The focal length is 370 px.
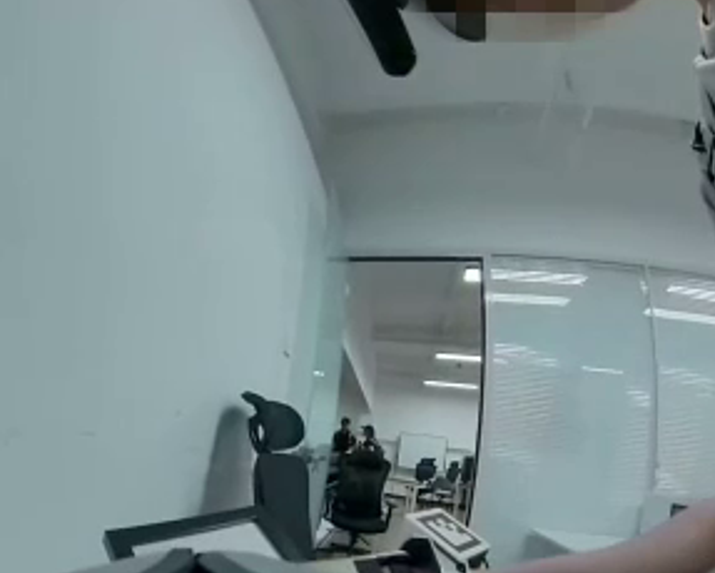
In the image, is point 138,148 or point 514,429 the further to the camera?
point 514,429

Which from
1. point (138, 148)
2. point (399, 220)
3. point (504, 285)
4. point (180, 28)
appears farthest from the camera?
point (399, 220)

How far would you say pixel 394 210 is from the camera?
2.930 m

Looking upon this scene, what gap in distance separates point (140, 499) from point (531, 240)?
2793mm

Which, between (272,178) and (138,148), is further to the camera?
(272,178)

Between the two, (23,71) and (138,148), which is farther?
(138,148)

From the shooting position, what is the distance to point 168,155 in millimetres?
746

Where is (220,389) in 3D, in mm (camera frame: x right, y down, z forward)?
(-360, 278, 953)

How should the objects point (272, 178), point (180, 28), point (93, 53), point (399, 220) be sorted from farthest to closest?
point (399, 220)
point (272, 178)
point (180, 28)
point (93, 53)

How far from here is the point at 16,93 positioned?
36.4 cm

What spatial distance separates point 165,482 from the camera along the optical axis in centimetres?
66.5

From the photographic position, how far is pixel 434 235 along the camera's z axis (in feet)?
9.290

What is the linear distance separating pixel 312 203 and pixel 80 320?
1706 mm

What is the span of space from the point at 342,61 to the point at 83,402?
2.820 metres

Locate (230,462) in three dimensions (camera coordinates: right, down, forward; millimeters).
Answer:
(-356, 530, 1011)

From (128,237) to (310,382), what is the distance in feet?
4.453

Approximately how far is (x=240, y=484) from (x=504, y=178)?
8.994ft

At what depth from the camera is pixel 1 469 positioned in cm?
28.7

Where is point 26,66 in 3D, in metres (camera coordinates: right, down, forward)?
(-0.419, -0.355, 0.380)

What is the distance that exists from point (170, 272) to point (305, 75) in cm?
226.9

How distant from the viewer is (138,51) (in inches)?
25.58

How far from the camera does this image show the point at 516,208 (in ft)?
9.325

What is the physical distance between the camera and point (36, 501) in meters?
0.331
